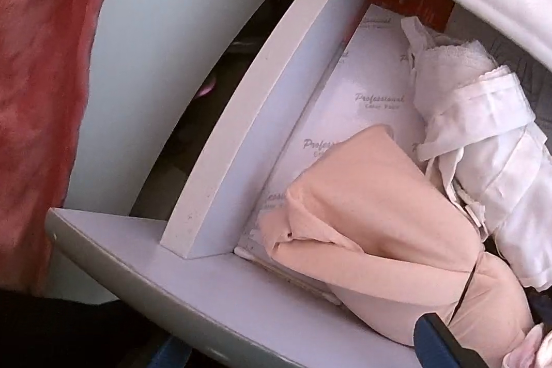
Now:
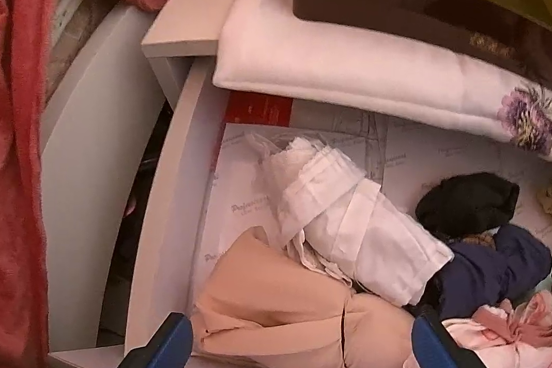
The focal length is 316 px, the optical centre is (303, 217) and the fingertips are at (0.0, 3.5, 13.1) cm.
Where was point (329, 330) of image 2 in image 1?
[450, 287]
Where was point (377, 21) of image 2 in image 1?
out of view
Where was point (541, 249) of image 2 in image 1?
out of view
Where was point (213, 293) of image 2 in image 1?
[316, 187]
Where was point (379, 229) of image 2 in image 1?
[546, 187]
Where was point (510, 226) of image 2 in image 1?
out of view
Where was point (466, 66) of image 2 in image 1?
out of view
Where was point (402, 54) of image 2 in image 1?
out of view
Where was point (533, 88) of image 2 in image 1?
out of view
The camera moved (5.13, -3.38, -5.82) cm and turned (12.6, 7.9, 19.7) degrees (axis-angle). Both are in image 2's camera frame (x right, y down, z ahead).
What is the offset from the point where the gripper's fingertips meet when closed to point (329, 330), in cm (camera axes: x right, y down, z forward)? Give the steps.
Same point in image 1: (450, 287)
Lens distortion: too large to triangulate
Estimated depth ≈ 20.6 cm
Right of the camera ≈ 1.8 cm
Down from the camera ≈ 7.7 cm
From the fingertips = (right, down, depth) - fingertips = (1.8, 7.7, 20.6) - (0.0, 3.5, 13.1) = (1.8, 4.2, 7.5) cm
Would the fingertips close on that exact spot? no
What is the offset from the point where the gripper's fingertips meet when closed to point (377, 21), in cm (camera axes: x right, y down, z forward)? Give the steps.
Same point in image 1: out of view, so can't triangulate
Estimated depth ≈ 19.0 cm
Right of the camera ≈ 5.3 cm
Down from the camera ≈ -14.0 cm
From the fingertips = (right, down, depth) - fingertips = (5.3, -14.0, 19.0) - (0.0, 3.5, 13.1) = (5.3, -17.5, 5.9) cm
Would the fingertips close on that exact spot? no
